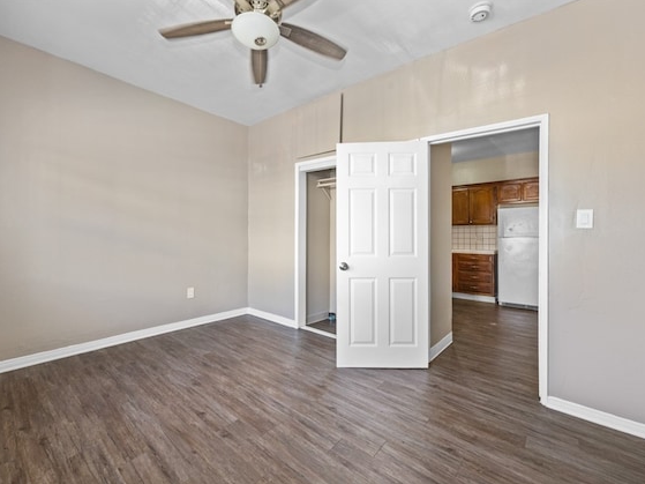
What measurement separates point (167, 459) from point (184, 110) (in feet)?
12.4

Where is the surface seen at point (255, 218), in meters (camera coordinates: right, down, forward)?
(-1.05, -0.36, 4.50)

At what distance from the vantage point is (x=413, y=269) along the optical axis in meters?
2.79

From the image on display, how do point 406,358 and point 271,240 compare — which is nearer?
point 406,358

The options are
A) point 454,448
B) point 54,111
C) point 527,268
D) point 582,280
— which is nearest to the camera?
point 454,448

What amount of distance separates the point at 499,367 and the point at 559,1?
2.97 meters

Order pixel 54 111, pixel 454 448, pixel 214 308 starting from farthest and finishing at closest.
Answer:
1. pixel 214 308
2. pixel 54 111
3. pixel 454 448

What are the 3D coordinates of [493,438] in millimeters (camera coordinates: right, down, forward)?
(1052, 1214, 1850)

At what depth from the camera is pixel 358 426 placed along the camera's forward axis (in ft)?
6.30

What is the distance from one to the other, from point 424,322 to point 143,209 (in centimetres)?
337

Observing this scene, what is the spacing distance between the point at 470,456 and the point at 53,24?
14.4 ft

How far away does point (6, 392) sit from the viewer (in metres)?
2.19

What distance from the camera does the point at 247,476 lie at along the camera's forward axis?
4.94 feet

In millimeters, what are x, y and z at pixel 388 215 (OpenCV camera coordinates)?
(620, -254, 2816)

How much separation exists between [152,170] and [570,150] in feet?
13.4

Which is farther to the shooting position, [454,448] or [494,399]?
[494,399]

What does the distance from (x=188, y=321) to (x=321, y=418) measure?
2574mm

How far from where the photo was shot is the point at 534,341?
352 centimetres

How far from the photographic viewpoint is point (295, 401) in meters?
2.20

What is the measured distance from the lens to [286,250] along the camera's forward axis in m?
4.08

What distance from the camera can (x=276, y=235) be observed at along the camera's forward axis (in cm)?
423

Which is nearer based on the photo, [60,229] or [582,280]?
[582,280]

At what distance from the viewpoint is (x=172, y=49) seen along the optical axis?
2659mm
